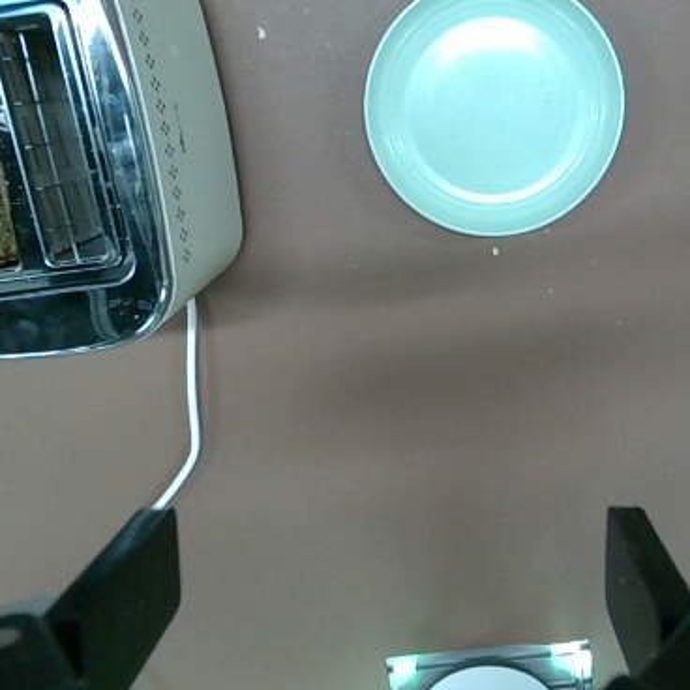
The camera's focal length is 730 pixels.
Q1. To line the hand up with the plate at pixel (495, 98), how far left or right, and how far up or down?
A1. Right 5.2 cm, up 14.3 cm

Q2. In the gripper's own frame, what is the left/right and up/down move toward the toaster at pixel (79, 38)?
A2. Left 18.6 cm, up 15.5 cm

Q3. How deep is the toaster at pixel (79, 38) relative to the fingertips, in the gripper's pointing direction?
A3. 24.0 cm

